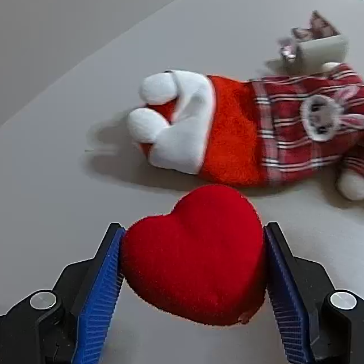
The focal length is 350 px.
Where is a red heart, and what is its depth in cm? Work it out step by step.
Pixel: (197, 260)
Edge pixels: (120, 256), (265, 256)
Apparent span = 265 - 120 = 145 px
Physical span ~ 4.5 cm
Depth = focal length * physical span / apparent span = 350 * 4.5 / 145 = 10.9 cm
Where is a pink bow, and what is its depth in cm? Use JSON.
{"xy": [321, 27], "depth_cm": 29.5}
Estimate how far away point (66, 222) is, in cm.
19.9
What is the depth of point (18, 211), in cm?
20.2
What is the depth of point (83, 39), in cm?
28.4
